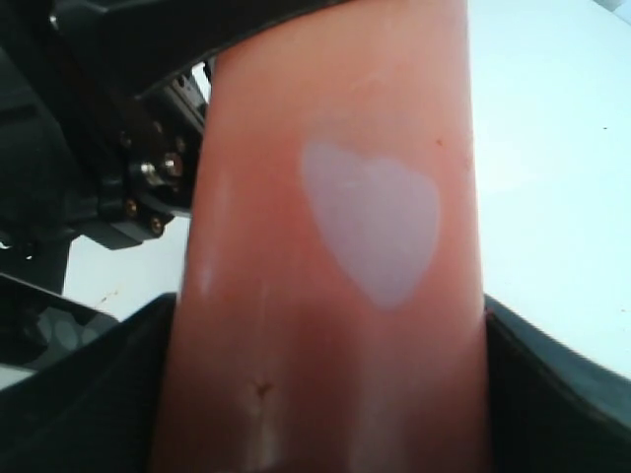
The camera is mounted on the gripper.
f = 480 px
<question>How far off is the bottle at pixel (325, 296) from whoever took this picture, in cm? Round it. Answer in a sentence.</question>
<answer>Seen from the camera, the bottle at pixel (325, 296) lies at a depth of 8 centimeters.</answer>
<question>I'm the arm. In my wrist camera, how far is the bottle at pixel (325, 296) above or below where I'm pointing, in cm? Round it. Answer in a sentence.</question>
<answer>In the gripper frame, the bottle at pixel (325, 296)'s up/down displacement from the approach line is 3 centimeters up.</answer>
